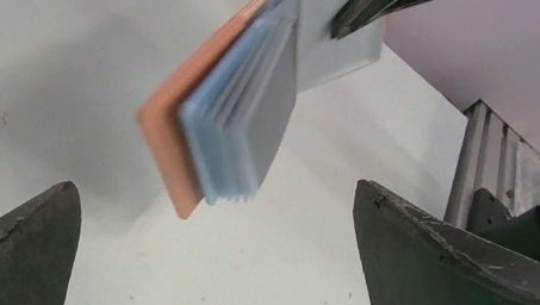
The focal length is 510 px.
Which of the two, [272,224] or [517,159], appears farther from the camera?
[517,159]

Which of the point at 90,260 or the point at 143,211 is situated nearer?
the point at 90,260

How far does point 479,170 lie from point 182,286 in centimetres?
41.1

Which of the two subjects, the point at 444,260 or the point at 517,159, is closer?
the point at 444,260

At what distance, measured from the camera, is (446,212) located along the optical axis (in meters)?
0.508

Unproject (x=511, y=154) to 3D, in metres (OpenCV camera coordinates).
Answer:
(0.298, 0.001, 0.665)

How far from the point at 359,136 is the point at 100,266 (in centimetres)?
29.5

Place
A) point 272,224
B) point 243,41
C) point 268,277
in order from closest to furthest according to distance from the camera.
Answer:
point 243,41, point 268,277, point 272,224

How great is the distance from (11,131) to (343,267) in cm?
23.6

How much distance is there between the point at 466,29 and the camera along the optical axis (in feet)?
2.259

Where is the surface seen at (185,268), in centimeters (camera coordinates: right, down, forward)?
(-4.9, 6.6, 29.0)

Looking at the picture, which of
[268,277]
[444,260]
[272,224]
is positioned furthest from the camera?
[272,224]

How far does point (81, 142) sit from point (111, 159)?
0.020 meters

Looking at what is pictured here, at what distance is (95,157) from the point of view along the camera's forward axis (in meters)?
0.299

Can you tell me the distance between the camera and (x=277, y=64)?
0.204 metres

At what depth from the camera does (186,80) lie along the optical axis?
17.7 cm

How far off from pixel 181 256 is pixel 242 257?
0.043 metres

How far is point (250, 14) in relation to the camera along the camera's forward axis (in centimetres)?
20.1

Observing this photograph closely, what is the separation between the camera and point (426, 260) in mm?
101

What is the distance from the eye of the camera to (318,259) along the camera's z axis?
0.360 meters

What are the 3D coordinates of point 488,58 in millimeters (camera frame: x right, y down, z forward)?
(285, -124, 696)

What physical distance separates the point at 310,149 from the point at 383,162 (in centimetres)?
8.8

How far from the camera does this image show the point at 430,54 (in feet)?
2.367
